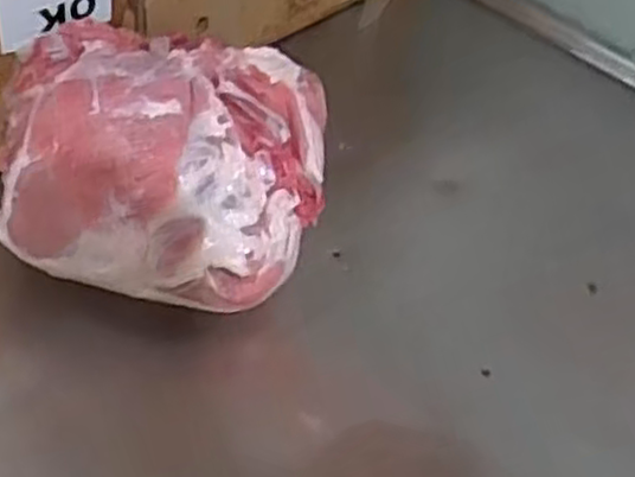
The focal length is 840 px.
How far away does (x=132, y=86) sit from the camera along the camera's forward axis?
808 millimetres

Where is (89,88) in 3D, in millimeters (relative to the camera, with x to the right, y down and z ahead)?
(-220, -145, 796)

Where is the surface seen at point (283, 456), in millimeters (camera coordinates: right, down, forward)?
(-35, 218, 837)

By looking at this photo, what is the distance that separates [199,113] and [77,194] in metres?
0.145

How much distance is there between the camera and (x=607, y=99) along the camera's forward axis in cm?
128.6

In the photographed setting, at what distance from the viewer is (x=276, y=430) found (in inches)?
33.98

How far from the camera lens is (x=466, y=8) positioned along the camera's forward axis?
1491mm

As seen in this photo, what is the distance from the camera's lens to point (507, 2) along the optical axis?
1.433m

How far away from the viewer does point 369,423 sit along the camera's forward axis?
84.7cm

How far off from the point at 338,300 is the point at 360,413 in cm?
12.1

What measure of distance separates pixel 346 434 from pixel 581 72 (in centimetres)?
70.9

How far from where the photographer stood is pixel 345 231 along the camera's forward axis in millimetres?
1036

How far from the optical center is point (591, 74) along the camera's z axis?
1301 millimetres

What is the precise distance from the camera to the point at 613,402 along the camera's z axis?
1.066 m

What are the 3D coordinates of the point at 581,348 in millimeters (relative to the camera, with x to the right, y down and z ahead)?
(300, 134, 1081)

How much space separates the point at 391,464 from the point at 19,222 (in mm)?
431
